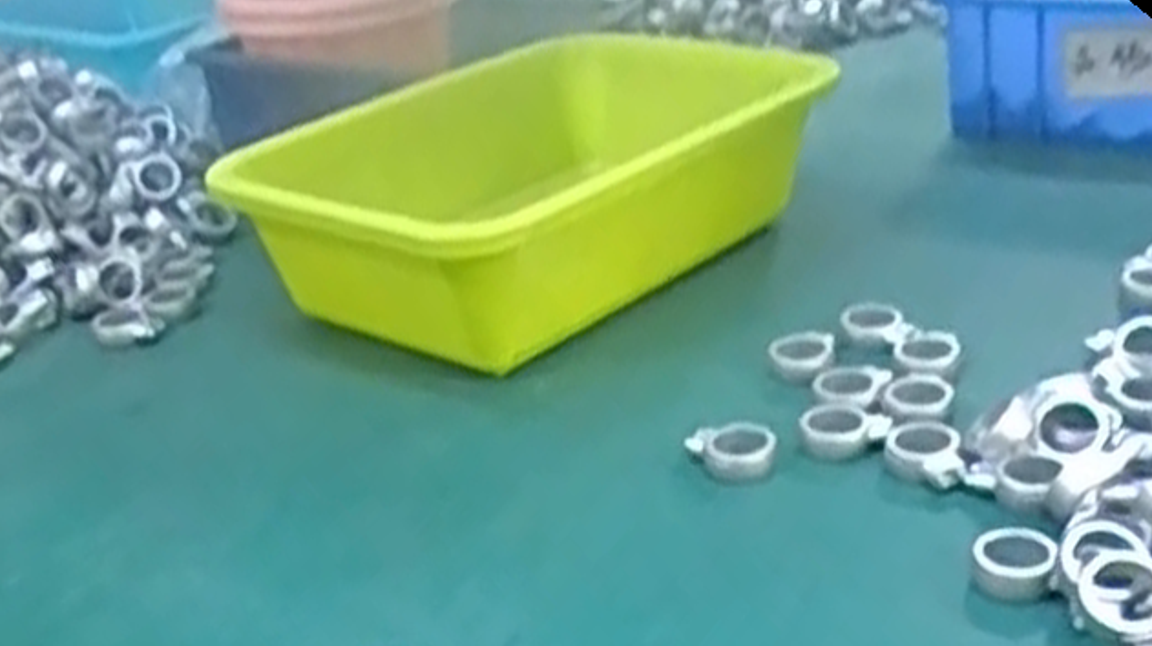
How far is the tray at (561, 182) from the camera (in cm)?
69.3
